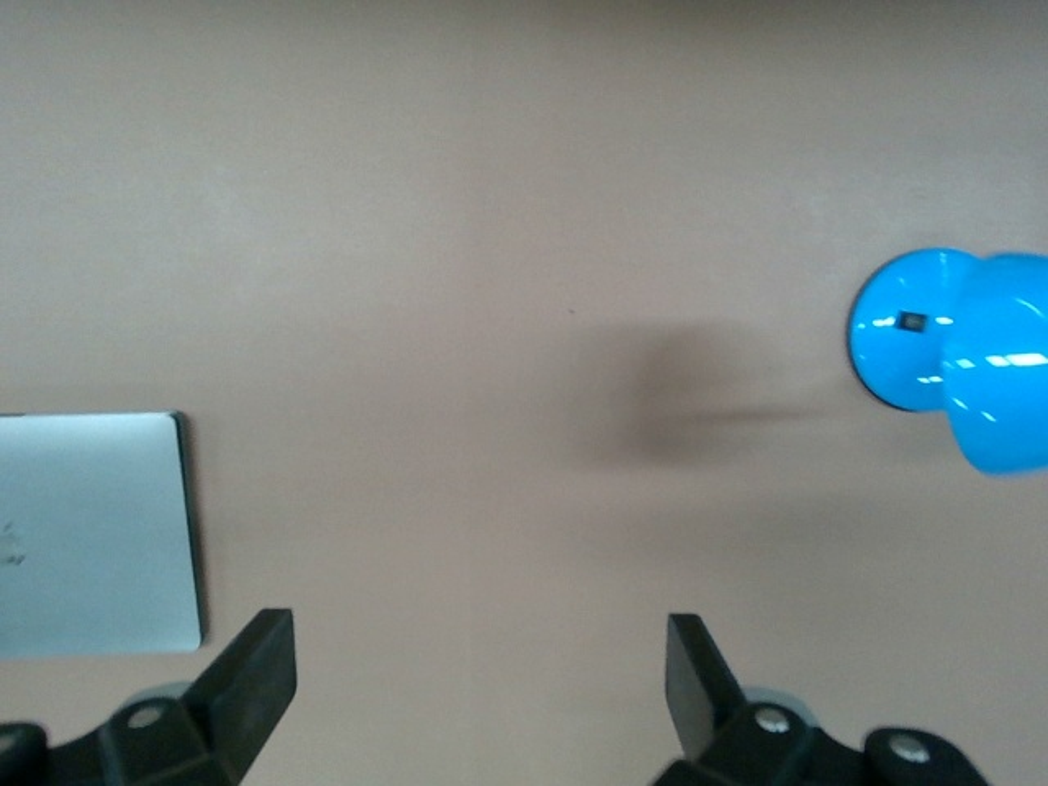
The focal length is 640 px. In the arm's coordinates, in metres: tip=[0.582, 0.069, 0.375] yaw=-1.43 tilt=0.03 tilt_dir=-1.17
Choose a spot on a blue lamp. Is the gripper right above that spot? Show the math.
Blue lamp: at (958, 349)
Going straight down, the gripper lands at: (499, 418)
Gap right in the picture: about 0.235 m
Gap up in the picture: about 0.064 m
Picture right, in the arm's axes = (cos(yaw), sin(yaw)) = (cos(-1.43), sin(-1.43)) = (0.140, -0.990)
Picture up, in the arm's axes = (-sin(yaw), cos(yaw)) = (0.990, 0.140)
Move = gap right * picture right + gap up * picture up = 0.235 * (0.140, -0.990) + 0.064 * (0.990, 0.140) = (0.096, -0.224) m
New position = tip + move = (0.582, 0.069) + (0.096, -0.224) = (0.678, -0.155) m
Distance to move = sqrt(0.096^2 + (-0.224)^2) = 0.244 m
Lined up (within 0.02 m)? 0.244 >= 0.02, so no
